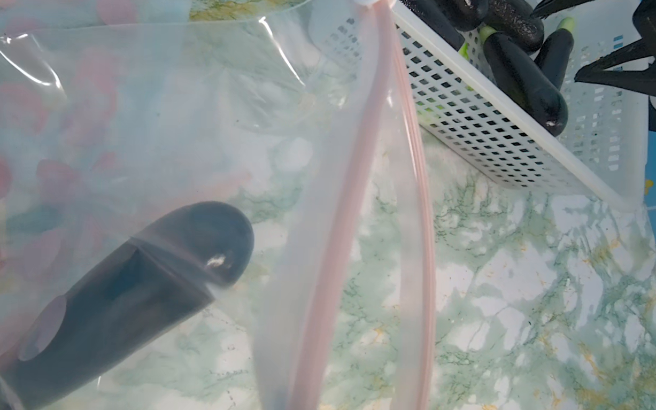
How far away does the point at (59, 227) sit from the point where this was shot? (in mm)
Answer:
about 198 mm
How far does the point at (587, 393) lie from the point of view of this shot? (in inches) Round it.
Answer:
about 18 in
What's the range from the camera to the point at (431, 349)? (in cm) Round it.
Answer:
about 33 cm
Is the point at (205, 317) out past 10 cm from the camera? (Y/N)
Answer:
Y
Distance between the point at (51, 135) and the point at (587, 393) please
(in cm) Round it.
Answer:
about 58 cm
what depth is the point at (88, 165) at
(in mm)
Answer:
about 212 mm
